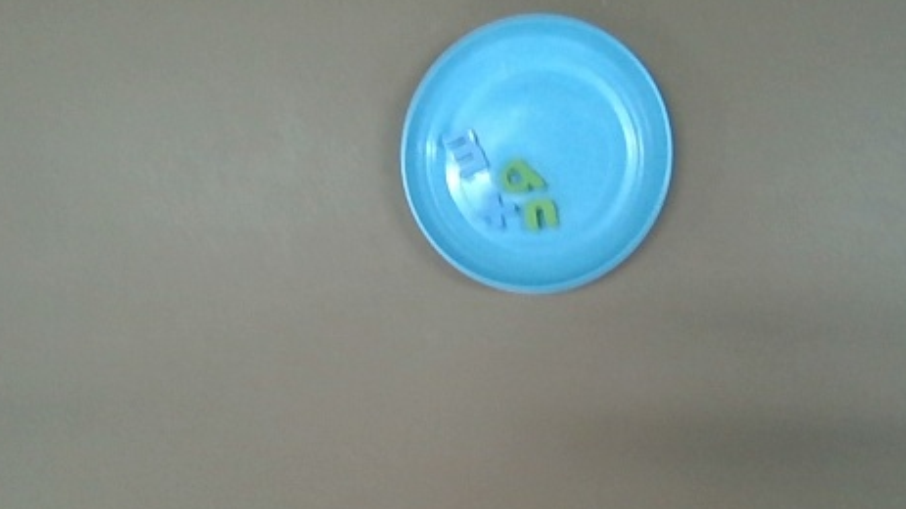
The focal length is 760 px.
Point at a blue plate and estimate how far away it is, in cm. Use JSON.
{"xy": [609, 85], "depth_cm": 56.1}
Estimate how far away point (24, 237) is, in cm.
63.3
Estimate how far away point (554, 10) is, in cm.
56.8
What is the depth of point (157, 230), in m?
0.62
